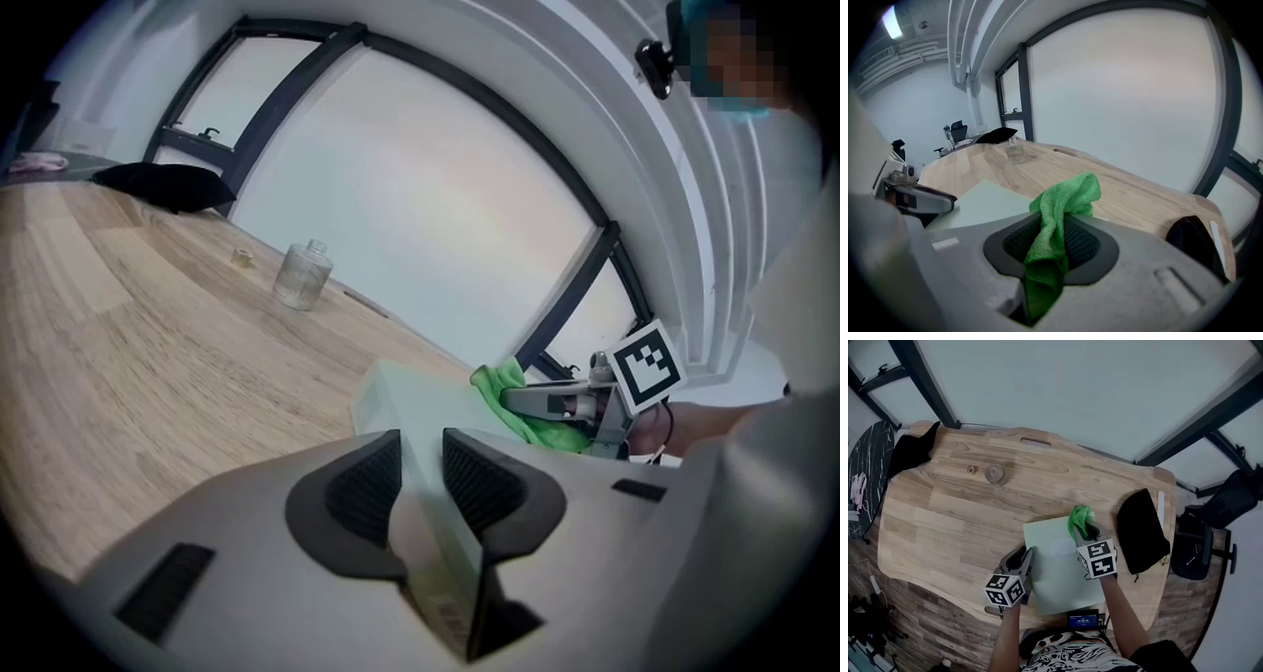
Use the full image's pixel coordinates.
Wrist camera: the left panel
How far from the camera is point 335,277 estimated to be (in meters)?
0.790

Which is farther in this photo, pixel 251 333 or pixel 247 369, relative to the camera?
pixel 251 333

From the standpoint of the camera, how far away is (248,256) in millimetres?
238

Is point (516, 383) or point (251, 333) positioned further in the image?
point (516, 383)

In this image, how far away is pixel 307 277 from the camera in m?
0.237

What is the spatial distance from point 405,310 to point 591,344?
116.6 cm

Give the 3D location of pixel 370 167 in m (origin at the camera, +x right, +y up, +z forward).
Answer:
(-0.194, 0.671, 0.639)

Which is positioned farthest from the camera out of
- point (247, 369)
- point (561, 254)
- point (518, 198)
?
point (561, 254)

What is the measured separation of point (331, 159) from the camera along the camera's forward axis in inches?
23.92

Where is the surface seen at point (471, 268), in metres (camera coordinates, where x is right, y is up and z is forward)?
(0.229, 0.293, 0.826)

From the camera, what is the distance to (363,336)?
31.4 centimetres

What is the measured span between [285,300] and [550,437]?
1.199ft

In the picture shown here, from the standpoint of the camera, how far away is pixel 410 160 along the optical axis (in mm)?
641

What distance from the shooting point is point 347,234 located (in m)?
0.734

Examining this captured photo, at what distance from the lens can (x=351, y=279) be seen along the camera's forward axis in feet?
2.631

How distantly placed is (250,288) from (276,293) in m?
0.039

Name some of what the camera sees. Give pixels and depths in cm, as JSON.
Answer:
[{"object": "board", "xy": [434, 407], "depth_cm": 14.8}]

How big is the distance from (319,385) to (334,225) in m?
0.780
